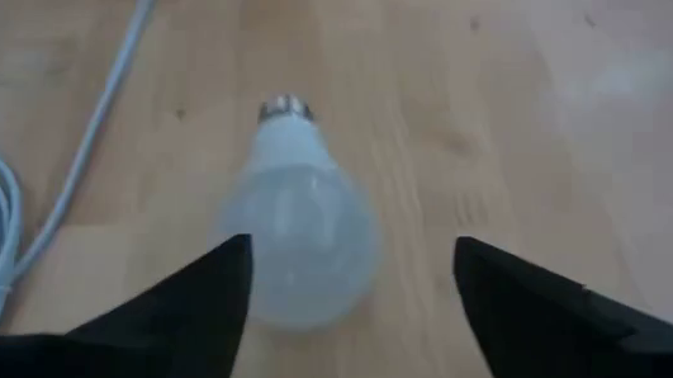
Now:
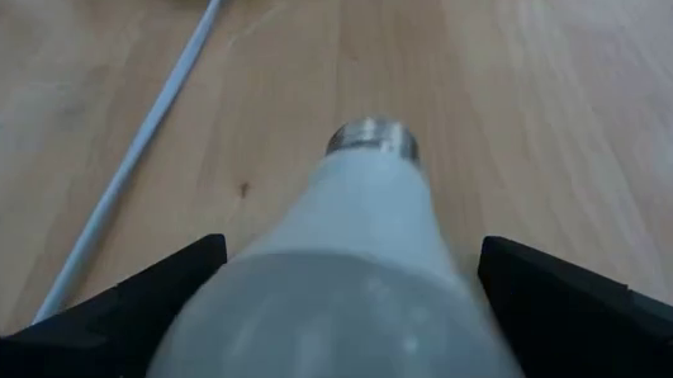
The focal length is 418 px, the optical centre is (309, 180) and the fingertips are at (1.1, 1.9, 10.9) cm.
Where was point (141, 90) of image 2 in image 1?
[102, 54]
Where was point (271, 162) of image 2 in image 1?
[197, 97]
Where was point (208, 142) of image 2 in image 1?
[155, 87]
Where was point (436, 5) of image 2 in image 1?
out of view
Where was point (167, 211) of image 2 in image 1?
[135, 130]
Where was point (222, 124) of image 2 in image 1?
[163, 75]
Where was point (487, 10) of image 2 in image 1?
out of view
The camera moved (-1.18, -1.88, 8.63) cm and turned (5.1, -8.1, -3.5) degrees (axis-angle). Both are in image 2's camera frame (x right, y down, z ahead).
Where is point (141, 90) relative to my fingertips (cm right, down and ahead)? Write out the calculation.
Same point in image 1: (102, 54)
Lens distortion: small
Corrected for the turn = (102, 54) rotated by (-5.1, 8.1, 3.5) degrees = (181, 90)
Parallax in x = 181 - 141 = 40 px
Pixels from centre = 181 - 309 = -128 px
Depth = (focal length * move right - pixels from centre * move ahead) / parallax = (418 * (-1.18) - (-128) * 8.63) / 40 = (-493.24 - (-1104.64)) / 40 = 611.4 / 40 = 15.3 cm
Right of the camera = (x - centre x) * depth / focal length = (141 - 309) * 15.3 / 418 = -6.1 cm
Down from the camera = (y - centre y) * depth / focal length = (90 - 180) * 15.3 / 418 = -3.3 cm
From the fingertips = (right, down, depth) - fingertips = (-6.1, -3.3, 15.3) - (1.1, 1.9, 10.9) = (-7.2, -5.2, 4.4) cm
Would closing now pinch that exact spot? no
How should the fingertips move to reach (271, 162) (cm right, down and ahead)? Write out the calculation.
Same point in image 1: (197, 97)
Lens distortion: small
Corrected for the turn = (197, 97) rotated by (-5.1, 8.1, 3.5) degrees = (263, 132)
Parallax in y = 132 - 162 = -30 px
Pixels from centre = 132 - 180 = -48 px
Depth = (focal length * move down - pixels from centre * move ahead) / parallax = (418 * (-1.88) - (-48) * 8.63) / (-30) = (-785.84 - (-414.24)) / (-30) = -371.6 / (-30) = 12.4 cm
Right of the camera = (x - centre x) * depth / focal length = (271 - 309) * 12.4 / 418 = -1.1 cm
Down from the camera = (y - centre y) * depth / focal length = (162 - 180) * 12.4 / 418 = -0.5 cm
From the fingertips = (right, down, depth) - fingertips = (-1.1, -0.5, 12.4) - (1.1, 1.9, 10.9) = (-2.2, -2.4, 1.5) cm
Would closing now pinch that exact spot? no
